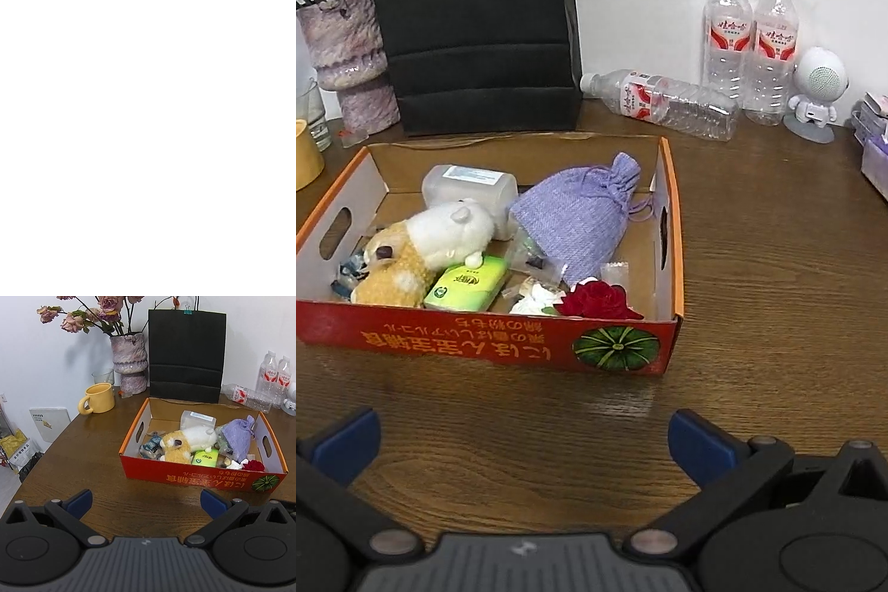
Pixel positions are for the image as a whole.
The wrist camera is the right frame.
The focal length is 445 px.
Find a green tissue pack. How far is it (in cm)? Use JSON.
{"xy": [468, 285], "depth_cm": 35.5}
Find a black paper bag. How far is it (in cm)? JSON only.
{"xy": [480, 8], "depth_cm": 45.2}
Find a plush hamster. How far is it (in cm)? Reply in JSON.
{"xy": [430, 246], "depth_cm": 35.7}
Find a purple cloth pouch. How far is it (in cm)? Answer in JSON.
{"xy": [578, 216], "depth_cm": 36.7}
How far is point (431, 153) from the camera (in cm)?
45.9
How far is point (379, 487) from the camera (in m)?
0.29
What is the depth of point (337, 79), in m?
0.55
